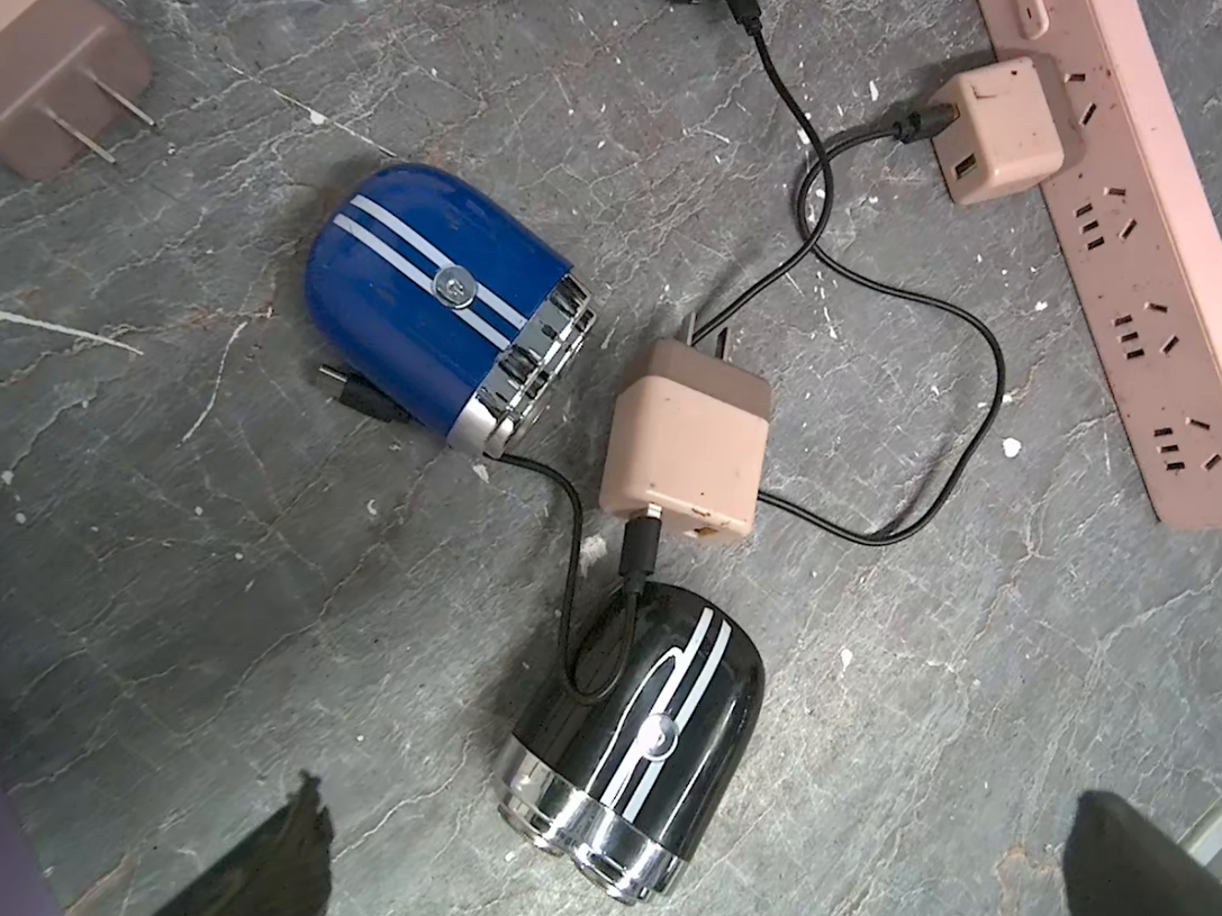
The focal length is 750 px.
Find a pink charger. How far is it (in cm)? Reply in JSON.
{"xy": [687, 458], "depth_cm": 20.1}
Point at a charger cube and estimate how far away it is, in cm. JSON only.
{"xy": [1006, 128], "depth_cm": 26.6}
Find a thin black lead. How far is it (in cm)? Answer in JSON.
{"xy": [783, 83], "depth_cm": 26.6}
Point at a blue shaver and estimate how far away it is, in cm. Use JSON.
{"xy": [441, 307], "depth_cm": 18.8}
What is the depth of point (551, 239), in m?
0.23
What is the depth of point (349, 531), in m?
0.20
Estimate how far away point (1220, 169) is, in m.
0.34
